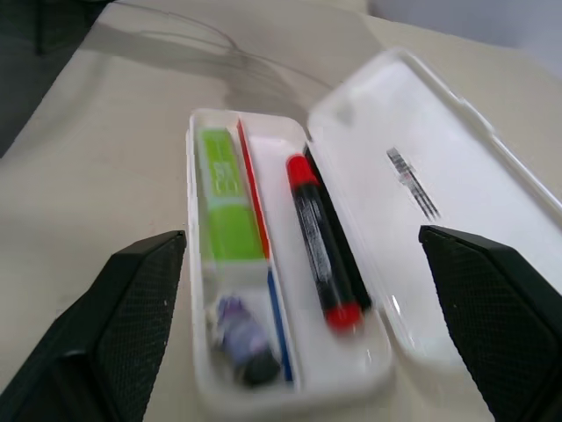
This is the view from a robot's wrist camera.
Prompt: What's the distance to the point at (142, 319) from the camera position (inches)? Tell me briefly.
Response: Measured from the camera, the point at (142, 319) is 2.8 inches away.

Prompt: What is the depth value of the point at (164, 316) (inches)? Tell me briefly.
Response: The depth of the point at (164, 316) is 3.3 inches.

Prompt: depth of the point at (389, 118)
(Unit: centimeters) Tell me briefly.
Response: In camera coordinates, the point at (389, 118) has a depth of 23.6 centimeters.

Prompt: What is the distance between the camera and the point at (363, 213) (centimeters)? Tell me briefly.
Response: The point at (363, 213) appears at a camera distance of 21.5 centimeters.

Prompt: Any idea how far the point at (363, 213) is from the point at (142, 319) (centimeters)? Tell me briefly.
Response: The straight-line distance between the point at (363, 213) and the point at (142, 319) is 16.7 centimeters.

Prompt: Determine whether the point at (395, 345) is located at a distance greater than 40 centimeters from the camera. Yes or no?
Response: no

